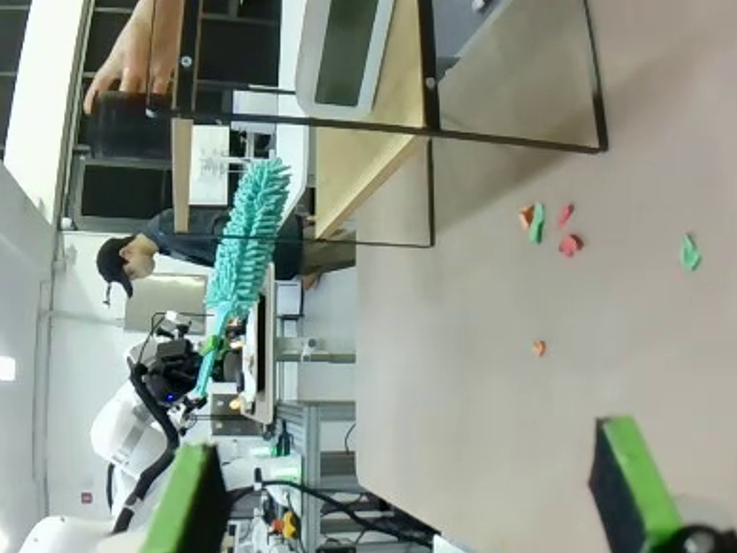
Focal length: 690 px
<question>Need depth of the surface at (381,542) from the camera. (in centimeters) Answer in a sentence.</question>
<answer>The distance between the lens and the surface at (381,542) is 245.4 cm.</answer>
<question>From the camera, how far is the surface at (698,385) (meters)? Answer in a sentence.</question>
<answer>Measured from the camera, the surface at (698,385) is 0.425 m away.</answer>
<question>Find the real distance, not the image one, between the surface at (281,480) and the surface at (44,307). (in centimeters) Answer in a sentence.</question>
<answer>The distance of the surface at (281,480) from the surface at (44,307) is about 367.0 cm.</answer>
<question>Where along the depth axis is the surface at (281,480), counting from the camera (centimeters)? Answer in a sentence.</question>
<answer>The surface at (281,480) appears at a camera distance of 235.7 cm.</answer>
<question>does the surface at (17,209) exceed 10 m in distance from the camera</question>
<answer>no</answer>
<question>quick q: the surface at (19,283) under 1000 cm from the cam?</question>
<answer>yes</answer>
